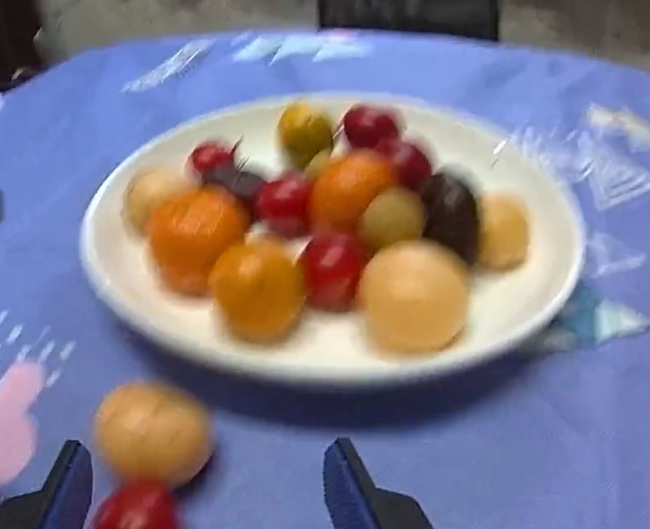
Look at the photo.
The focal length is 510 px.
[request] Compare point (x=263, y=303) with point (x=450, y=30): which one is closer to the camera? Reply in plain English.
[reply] Going with point (x=263, y=303).
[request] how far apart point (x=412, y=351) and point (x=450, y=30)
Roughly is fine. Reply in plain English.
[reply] About 107cm apart.
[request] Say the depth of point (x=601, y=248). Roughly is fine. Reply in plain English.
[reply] 27cm.
